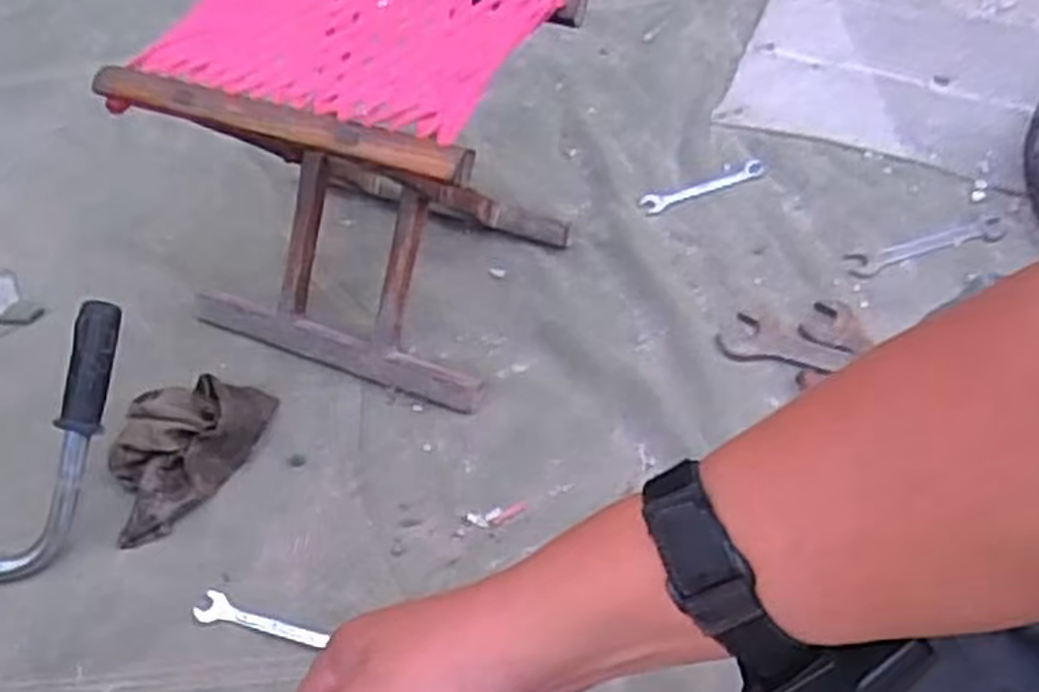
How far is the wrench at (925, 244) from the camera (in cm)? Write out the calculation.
Edges: (848, 268), (1006, 225)
Actual size across the view ≈ 16.8 cm
Size in the image = √((1006 − 848)² + (268 − 225)²) = 164 px
Focal length ≈ 960 px
Distance from the camera = focal length × actual size ÷ size in the image = 960 × 16.8 ÷ 164 = 98.3 cm
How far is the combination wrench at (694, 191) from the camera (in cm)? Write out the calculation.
Edges: (640, 208), (763, 167)
Actual size across the view ≈ 14.5 cm
Size in the image = √((763 − 640)² + (208 − 167)²) = 130 px
Distance from the camera = focal length × actual size ÷ size in the image = 960 × 14.5 ÷ 130 = 107.1 cm
